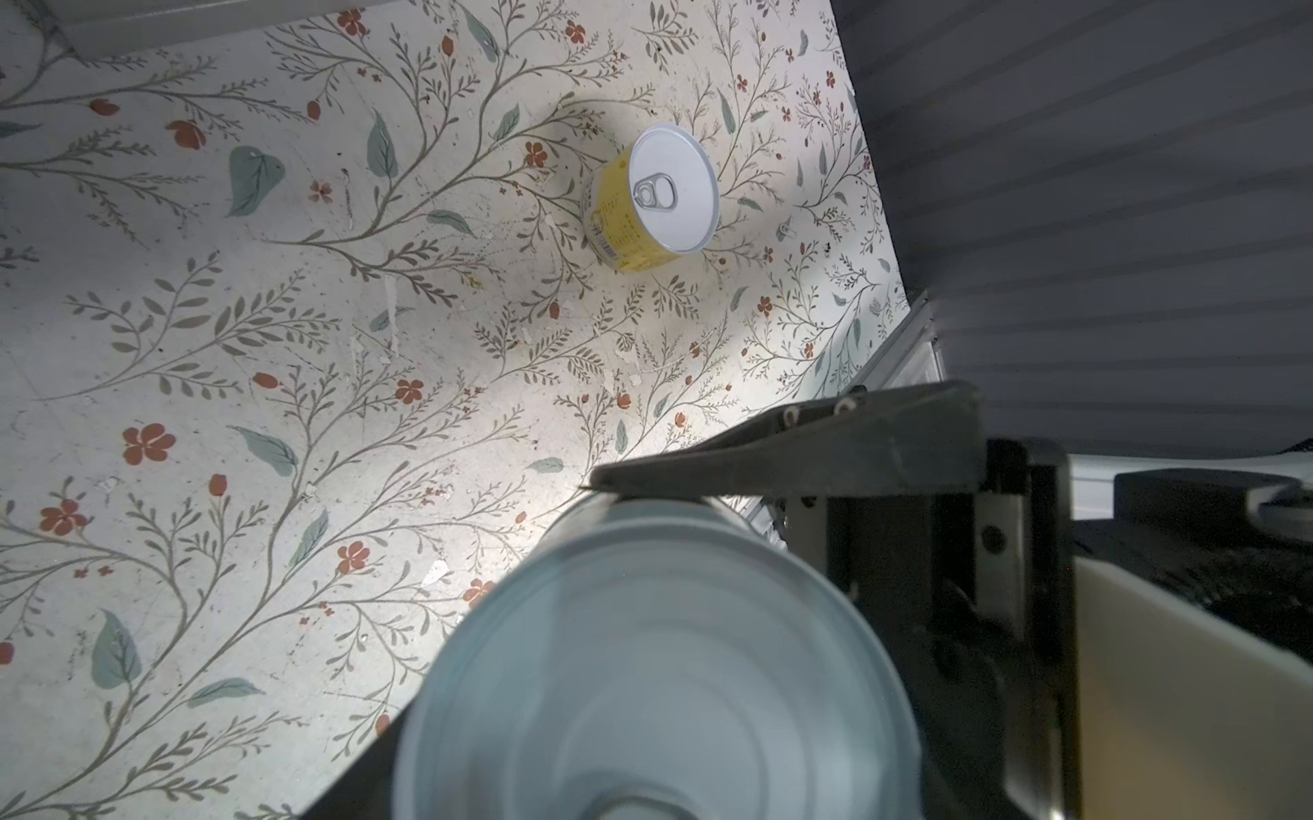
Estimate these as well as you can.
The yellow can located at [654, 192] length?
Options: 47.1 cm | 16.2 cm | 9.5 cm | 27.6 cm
9.5 cm
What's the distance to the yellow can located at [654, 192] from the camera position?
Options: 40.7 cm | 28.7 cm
28.7 cm
